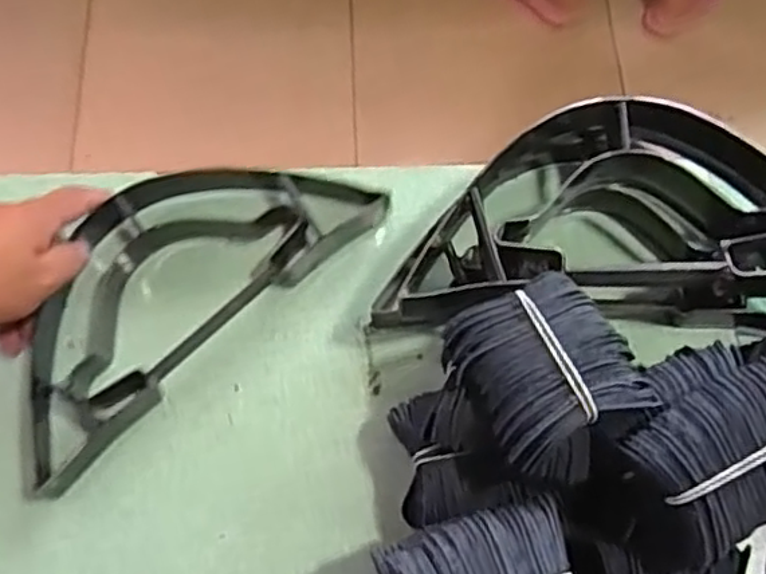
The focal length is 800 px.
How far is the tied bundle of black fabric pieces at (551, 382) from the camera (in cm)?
42.2
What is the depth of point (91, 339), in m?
0.499
